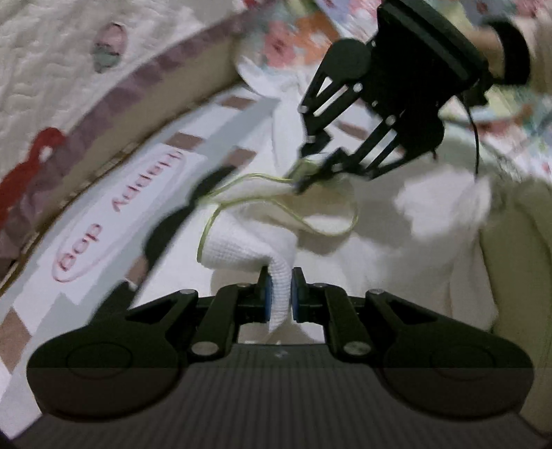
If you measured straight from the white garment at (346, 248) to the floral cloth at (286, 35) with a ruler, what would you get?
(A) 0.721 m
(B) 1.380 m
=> (A)
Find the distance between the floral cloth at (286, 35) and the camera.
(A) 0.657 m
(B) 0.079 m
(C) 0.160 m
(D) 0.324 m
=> (A)
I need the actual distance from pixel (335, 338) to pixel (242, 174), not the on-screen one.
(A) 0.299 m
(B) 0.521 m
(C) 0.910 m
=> (A)
